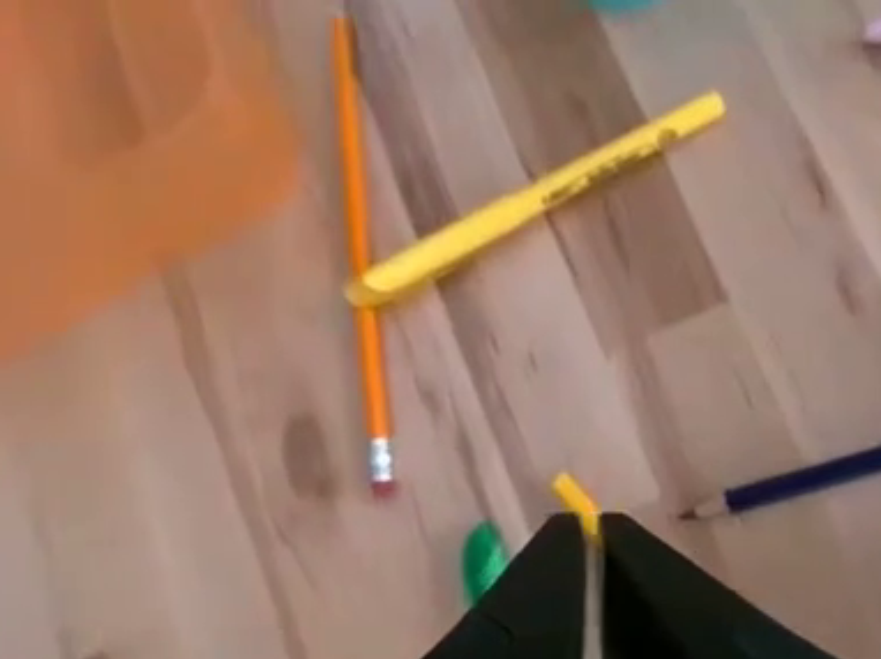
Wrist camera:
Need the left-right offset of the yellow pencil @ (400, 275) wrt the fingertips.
5.2 centimetres to the left or so.

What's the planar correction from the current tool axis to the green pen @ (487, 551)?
To line the gripper up with the green pen @ (487, 551) in its own frame, it should move 2.2 centimetres to the left and 6.9 centimetres down.

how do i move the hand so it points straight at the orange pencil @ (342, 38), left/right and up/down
Move the gripper 7.8 centimetres to the left and 9.0 centimetres up.

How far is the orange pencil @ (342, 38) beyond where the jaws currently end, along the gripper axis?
Close to 21.2 centimetres.

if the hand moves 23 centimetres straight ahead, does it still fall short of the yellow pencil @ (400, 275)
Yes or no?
No.

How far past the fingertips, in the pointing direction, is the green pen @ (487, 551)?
About 11.3 centimetres along the axis.

